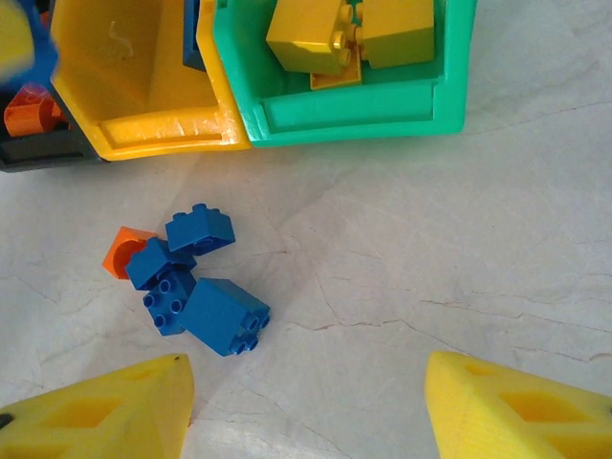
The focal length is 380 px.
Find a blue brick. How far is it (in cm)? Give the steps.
Pixel: (201, 231)
Edges: (168, 242), (229, 217)
Size in the image = sqrt((229 - 168)^2 + (242 - 217)^2) = 66 px
True size ≈ 4.3 cm
Distance = focal length * true size / size in the image = 380 * 4.3 / 66 = 24.8 cm
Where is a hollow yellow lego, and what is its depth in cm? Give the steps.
Pixel: (311, 32)
Edges: (267, 31), (353, 39)
Size in the image = sqrt((353 - 267)^2 + (39 - 31)^2) = 86 px
True size ≈ 5.0 cm
Distance = focal length * true size / size in the image = 380 * 5.0 / 86 = 22.1 cm
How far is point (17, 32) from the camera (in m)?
0.134
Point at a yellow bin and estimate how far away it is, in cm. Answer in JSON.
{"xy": [139, 104], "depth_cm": 29.0}
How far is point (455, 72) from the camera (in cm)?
17.2
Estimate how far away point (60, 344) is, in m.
0.303
